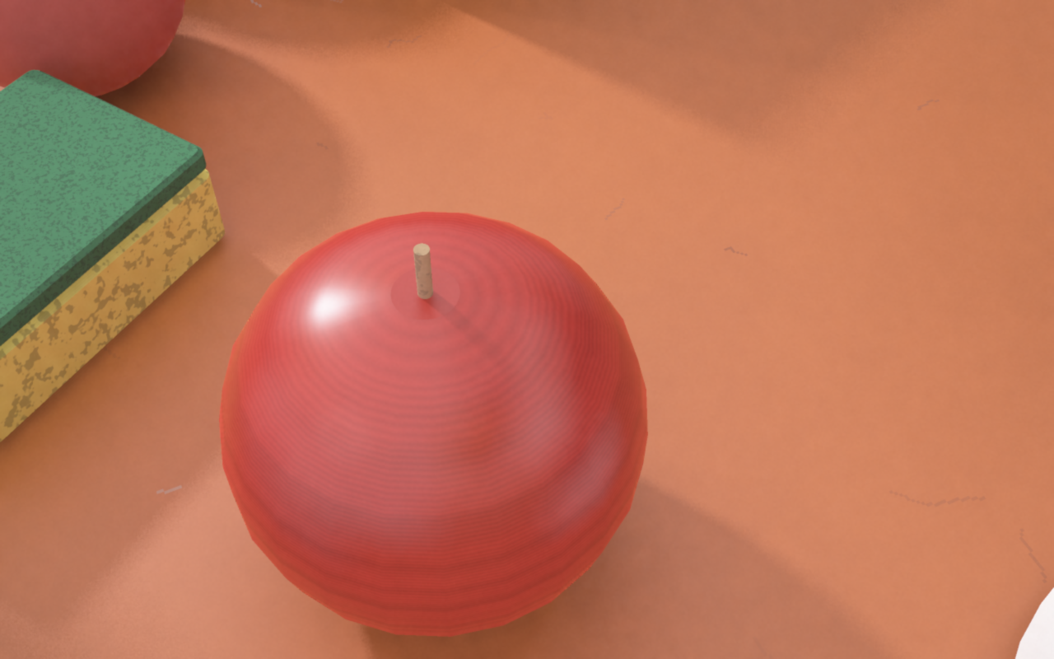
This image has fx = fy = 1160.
How far into the scene is the spot at x=518, y=268, counting from the camera? Report lengths in millimetres. Return JSON.
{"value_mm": 192}

The spot at x=230, y=467 and the spot at x=518, y=268: distance? Report lengths in millimetres. Return JSON.
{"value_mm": 59}

Which of the spot at x=230, y=467 and the spot at x=860, y=410 is at the front, depth-wise? Return JSON.
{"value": "spot at x=230, y=467"}

Farther one, the spot at x=482, y=330 or the spot at x=215, y=460? Return JSON.
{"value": "spot at x=215, y=460"}

